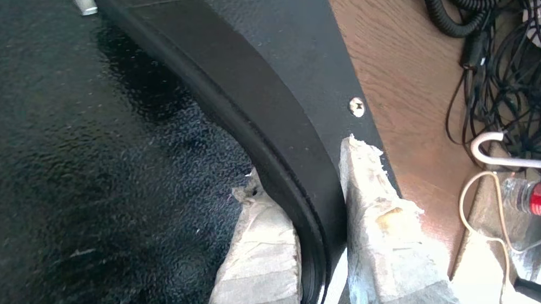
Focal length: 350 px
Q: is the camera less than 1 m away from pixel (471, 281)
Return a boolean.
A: True
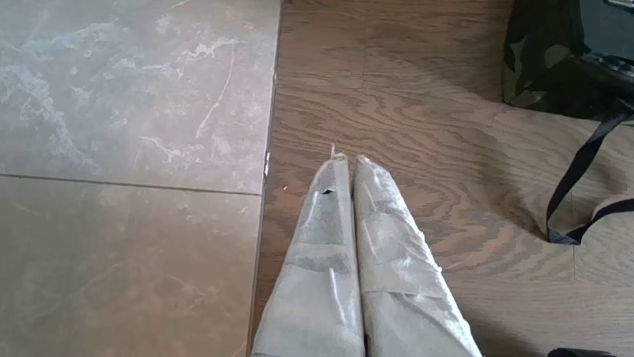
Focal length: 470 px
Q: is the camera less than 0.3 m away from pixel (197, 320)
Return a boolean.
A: False
